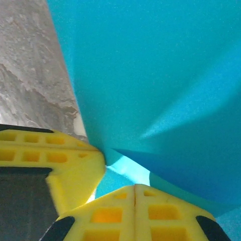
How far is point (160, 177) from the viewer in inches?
3.64

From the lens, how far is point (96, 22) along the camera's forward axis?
0.092 m

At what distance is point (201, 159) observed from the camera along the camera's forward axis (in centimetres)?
7.4

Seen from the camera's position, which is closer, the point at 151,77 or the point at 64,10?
the point at 151,77

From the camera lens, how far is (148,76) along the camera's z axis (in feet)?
0.264

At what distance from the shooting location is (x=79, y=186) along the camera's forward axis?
3.98 inches

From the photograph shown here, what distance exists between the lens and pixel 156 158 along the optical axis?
0.300 feet

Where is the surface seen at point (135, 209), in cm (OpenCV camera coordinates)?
(0.5, 3.1, 6.8)

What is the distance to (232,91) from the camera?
5.9 cm

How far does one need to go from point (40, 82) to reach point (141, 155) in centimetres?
10.2

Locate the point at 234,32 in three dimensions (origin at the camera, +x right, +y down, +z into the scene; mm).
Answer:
(33, -25, 54)

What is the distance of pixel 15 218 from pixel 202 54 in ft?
0.331

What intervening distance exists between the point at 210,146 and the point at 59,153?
76mm

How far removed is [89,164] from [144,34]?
0.070 meters

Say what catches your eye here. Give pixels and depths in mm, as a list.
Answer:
- paper (182, 75): 70 mm

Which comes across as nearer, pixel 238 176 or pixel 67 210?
pixel 238 176

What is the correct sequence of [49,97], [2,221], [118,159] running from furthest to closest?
[49,97] > [118,159] > [2,221]

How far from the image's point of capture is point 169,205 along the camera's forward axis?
0.070 metres
